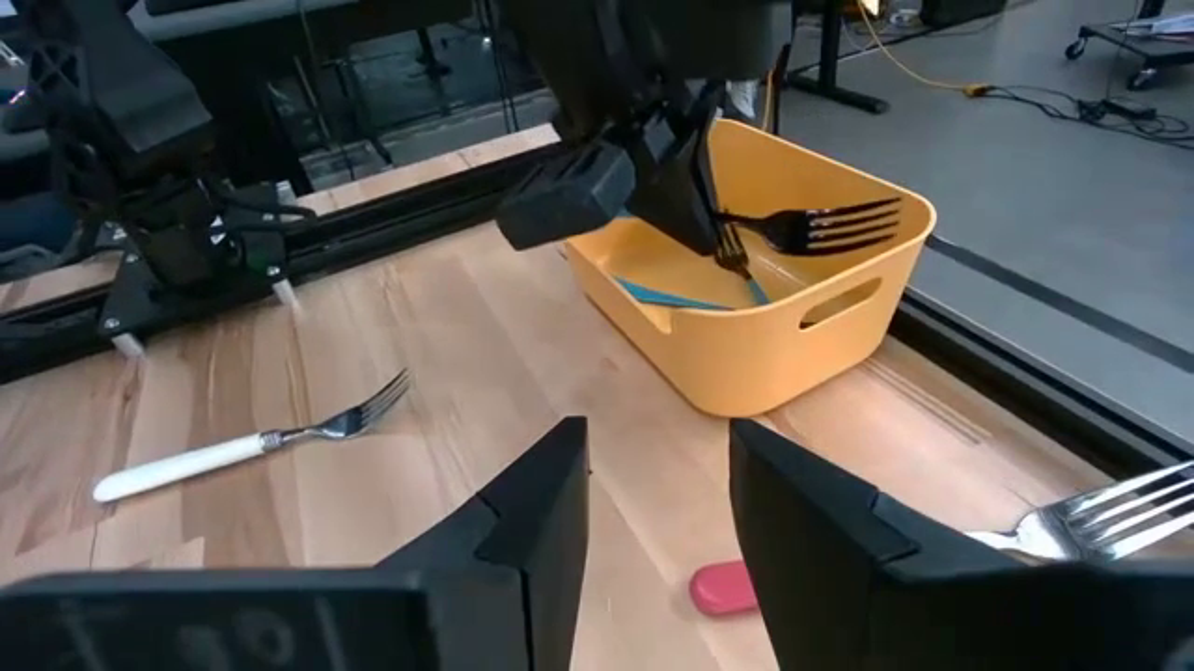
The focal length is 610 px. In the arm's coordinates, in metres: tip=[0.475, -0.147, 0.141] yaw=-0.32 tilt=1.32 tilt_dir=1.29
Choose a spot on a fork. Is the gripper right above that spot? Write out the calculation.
Fork: pixel (821, 228)
Spot straight below the gripper: below the image
Error right in the image ≈ 0.098 m
Error up in the image ≈ 0.235 m
Image right, in the arm's axes = (cos(yaw), sin(yaw)) = (cos(-0.32), sin(-0.32)) = (0.949, -0.315)
Image up, in the arm's axes = (-sin(yaw), cos(yaw)) = (0.315, 0.949)
Move = error right × image right + error up × image up = 0.098 × (0.949, -0.315) + 0.235 × (0.315, 0.949) = (0.167, 0.192) m
New position = tip + move = (0.475, -0.147) + (0.167, 0.192) = (0.642, 0.045) m
Distance to move = √(0.167² + 0.192²) = 0.254 m
Lined up (within 0.02 m)? 0.254 ≥ 0.02, so no
